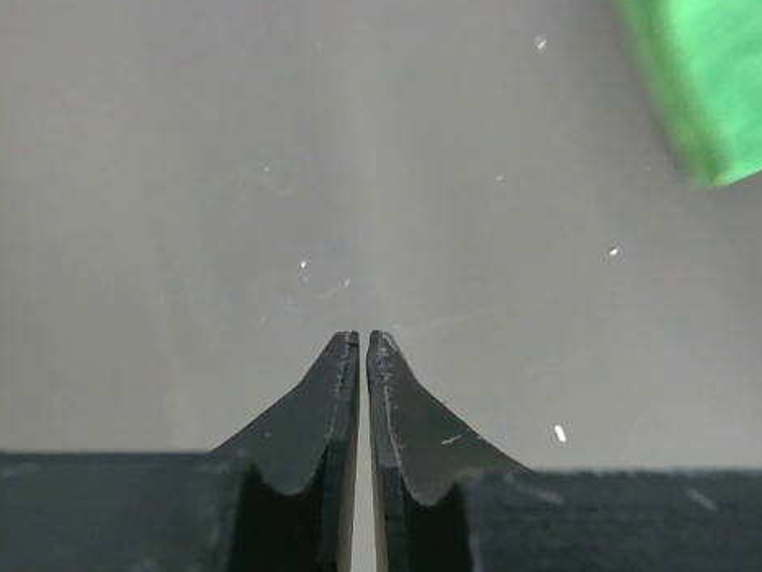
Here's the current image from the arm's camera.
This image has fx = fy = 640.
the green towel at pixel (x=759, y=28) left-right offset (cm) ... right by 18.4
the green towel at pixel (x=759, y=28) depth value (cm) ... 29.5
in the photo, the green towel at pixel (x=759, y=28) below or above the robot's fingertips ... above
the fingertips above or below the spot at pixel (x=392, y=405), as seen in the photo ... above
